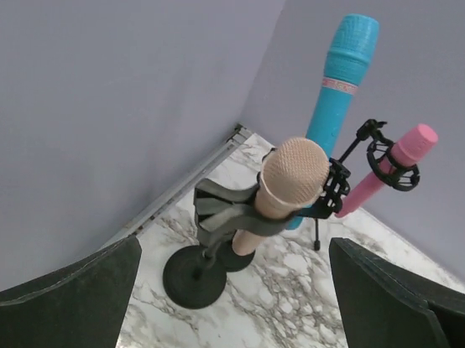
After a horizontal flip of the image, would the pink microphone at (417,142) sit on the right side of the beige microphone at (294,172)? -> No
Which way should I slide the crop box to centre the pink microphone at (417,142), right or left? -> Right
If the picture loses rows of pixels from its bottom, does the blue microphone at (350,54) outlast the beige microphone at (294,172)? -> Yes
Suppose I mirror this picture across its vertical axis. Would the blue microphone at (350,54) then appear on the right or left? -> Left
